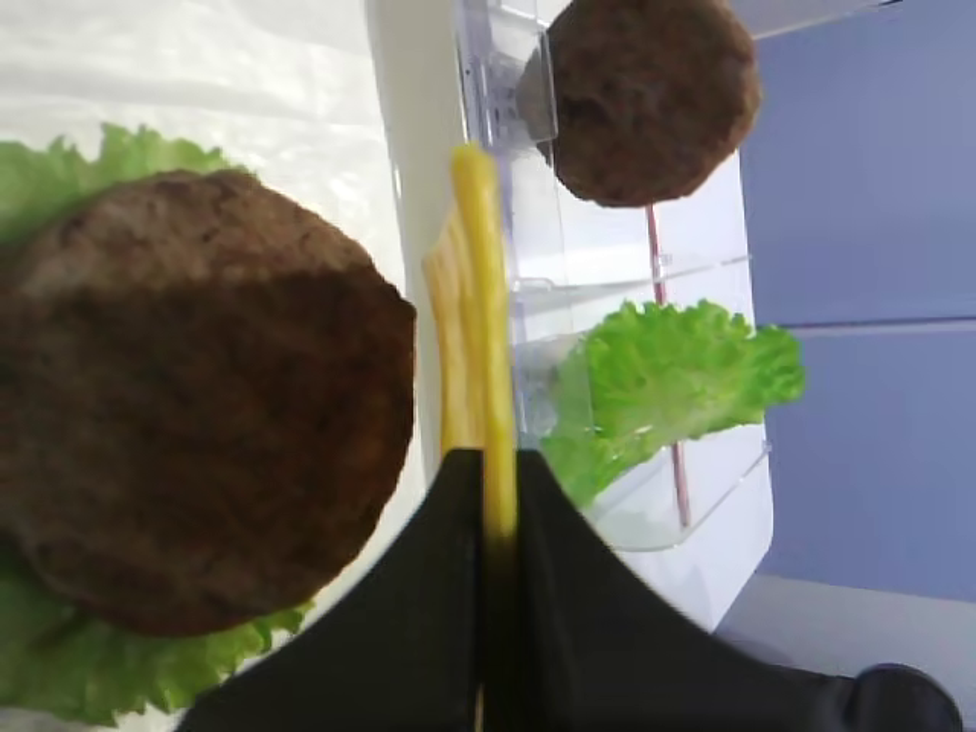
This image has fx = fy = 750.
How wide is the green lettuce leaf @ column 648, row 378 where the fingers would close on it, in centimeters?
9.4 centimeters
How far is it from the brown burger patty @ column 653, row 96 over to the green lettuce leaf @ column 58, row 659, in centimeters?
24.7 centimeters
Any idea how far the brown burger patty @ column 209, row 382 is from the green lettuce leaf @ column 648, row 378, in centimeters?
19.0 centimeters
